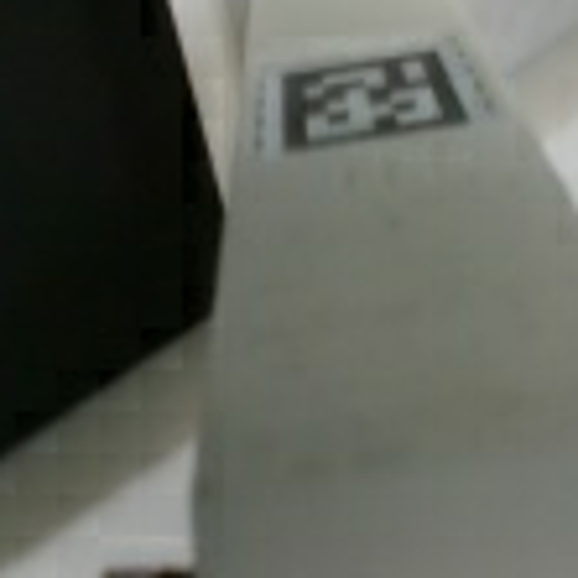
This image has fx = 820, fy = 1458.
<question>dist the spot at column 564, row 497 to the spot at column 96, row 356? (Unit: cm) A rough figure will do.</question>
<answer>15cm</answer>
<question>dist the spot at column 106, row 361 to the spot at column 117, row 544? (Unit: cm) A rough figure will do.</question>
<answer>3cm</answer>
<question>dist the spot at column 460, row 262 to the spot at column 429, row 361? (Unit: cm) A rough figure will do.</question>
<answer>1cm</answer>
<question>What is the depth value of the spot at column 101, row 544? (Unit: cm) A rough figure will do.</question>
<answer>17cm</answer>
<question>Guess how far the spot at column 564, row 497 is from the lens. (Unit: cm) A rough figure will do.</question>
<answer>6cm</answer>
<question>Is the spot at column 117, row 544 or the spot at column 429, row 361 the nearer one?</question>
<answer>The spot at column 429, row 361</answer>
